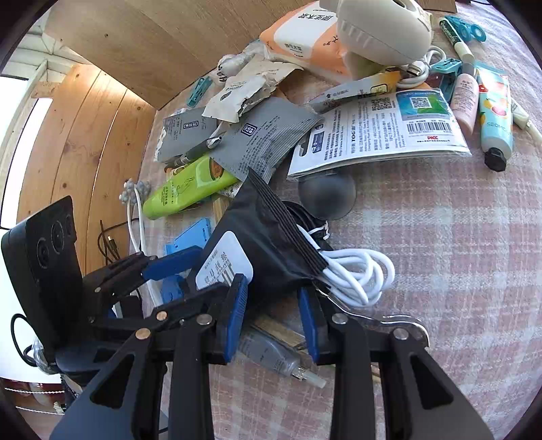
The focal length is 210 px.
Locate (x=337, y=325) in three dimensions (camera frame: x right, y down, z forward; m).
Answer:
(0.026, 0.039, 0.073)

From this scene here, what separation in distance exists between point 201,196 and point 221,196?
18 millimetres

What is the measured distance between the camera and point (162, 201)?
19.3 cm

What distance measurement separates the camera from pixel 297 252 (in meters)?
0.103

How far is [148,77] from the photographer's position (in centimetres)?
25.1

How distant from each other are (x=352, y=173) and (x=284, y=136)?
51 millimetres

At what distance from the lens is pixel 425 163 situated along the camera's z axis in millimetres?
99

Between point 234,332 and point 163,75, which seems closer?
point 234,332

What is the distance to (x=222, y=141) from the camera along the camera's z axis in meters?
0.165

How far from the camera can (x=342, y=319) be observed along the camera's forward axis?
7.7 centimetres

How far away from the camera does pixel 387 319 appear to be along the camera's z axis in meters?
0.101

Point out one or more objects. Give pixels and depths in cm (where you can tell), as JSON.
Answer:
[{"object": "coiled white USB cable", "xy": [359, 274]}, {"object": "pink plaid tablecloth", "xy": [440, 271], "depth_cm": 8.8}]

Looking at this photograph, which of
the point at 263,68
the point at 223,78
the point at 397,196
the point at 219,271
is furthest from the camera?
the point at 223,78

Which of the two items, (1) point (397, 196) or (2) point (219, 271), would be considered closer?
(1) point (397, 196)

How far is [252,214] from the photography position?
0.405 feet

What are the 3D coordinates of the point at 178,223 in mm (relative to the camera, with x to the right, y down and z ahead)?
(-105, -3, 219)

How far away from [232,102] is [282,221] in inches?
4.28

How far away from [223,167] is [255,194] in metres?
0.048
